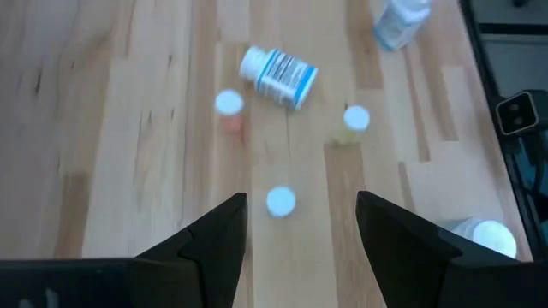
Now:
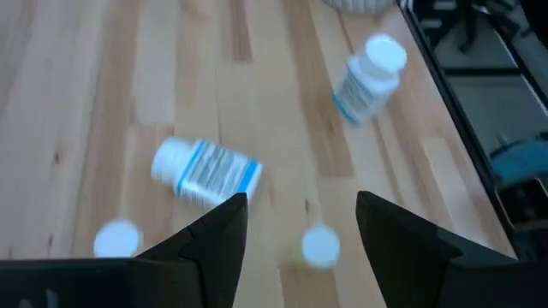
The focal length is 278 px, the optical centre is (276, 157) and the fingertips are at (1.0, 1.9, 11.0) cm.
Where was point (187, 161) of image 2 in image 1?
[266, 62]
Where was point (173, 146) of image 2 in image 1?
[254, 53]
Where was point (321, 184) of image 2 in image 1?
[357, 92]
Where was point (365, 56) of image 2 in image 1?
out of view
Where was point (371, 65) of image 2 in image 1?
out of view
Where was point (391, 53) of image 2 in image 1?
out of view
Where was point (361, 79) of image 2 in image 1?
[398, 11]
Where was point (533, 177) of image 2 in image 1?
[525, 91]
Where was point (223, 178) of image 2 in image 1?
[290, 75]
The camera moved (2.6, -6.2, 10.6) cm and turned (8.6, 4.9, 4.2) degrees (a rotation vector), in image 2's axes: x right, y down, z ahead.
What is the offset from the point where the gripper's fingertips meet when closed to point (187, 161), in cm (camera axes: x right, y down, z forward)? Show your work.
Same point in image 1: (266, 62)
Lens distortion: small
With the camera's turn undone = (266, 62) rotated by (-8.6, -4.9, -4.2) degrees = (238, 108)
Parallax in y = 108 - 161 = -53 px
Pixels from centre = 108 - 157 = -49 px
Depth = (focal length × move down - pixels from centre × move ahead) / parallax = (278 × (-6.2) - (-49) × 10.6) / (-53) = (-1723.6 - (-519.4)) / (-53) = -1204.2 / (-53) = 22.7 cm
Right of the camera = (x - centre x) × depth / focal length = (187 - 276) × 22.7 / 278 = -7.3 cm
Down from the camera = (y - centre y) × depth / focal length = (161 - 157) × 22.7 / 278 = 0.3 cm
From the fingertips = (right, down, depth) - fingertips = (-7.3, 0.3, 22.7) - (1.0, 1.9, 11.0) = (-8.3, -1.6, 11.7) cm
Would the fingertips close on that exact spot? no
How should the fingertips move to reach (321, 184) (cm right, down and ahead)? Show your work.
Same point in image 1: (357, 92)
Lens distortion: small
With the camera's turn undone = (357, 92) rotated by (-8.6, -4.9, -4.2) degrees = (327, 131)
Parallax in y = 131 - 184 = -53 px
Pixels from centre = 131 - 157 = -26 px
Depth = (focal length × move down - pixels from centre × move ahead) / parallax = (278 × (-6.2) - (-26) × 10.6) / (-53) = (-1723.6 - (-275.6)) / (-53) = -1448 / (-53) = 27.3 cm
Right of the camera = (x - centre x) × depth / focal length = (321 - 276) × 27.3 / 278 = 4.4 cm
Down from the camera = (y - centre y) × depth / focal length = (184 - 157) × 27.3 / 278 = 2.7 cm
From the fingertips = (right, down, depth) - fingertips = (4.4, 2.7, 27.3) - (1.0, 1.9, 11.0) = (3.4, 0.8, 16.3) cm
Would the fingertips close on that exact spot? no
